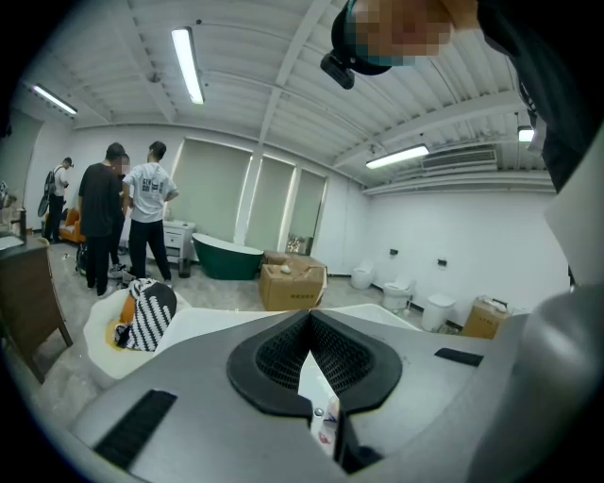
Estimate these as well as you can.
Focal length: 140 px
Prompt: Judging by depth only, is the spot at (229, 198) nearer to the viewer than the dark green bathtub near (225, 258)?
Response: no

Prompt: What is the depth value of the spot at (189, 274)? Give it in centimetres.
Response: The depth is 172.6 cm.

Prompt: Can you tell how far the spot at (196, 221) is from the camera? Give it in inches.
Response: Looks like 87.7 in.

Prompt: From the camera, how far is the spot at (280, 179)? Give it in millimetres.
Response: That's 2719 mm.

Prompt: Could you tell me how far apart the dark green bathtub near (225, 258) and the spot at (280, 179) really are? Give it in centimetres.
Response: About 182.7 cm, straight-line.

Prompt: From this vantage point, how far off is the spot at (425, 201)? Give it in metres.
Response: Maybe 2.252 m.

